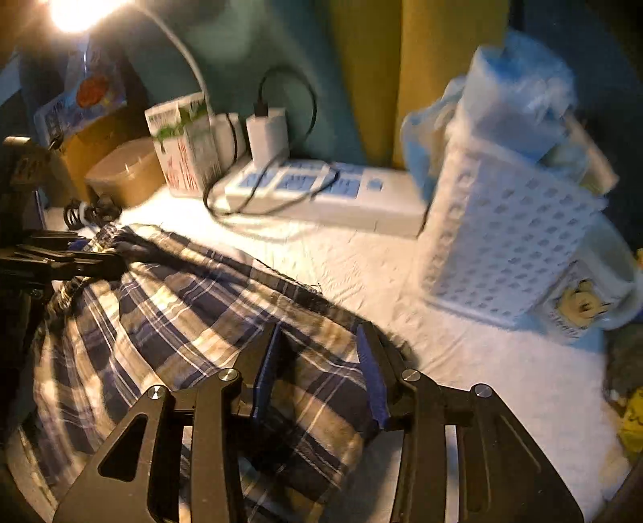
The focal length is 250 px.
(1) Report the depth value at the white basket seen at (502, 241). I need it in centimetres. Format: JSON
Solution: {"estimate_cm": 11.2}
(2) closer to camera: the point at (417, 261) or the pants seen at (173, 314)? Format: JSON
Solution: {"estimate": "pants seen at (173, 314)"}
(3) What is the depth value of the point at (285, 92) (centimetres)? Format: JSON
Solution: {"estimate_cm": 18.6}
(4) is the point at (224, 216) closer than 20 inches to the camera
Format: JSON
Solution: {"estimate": true}
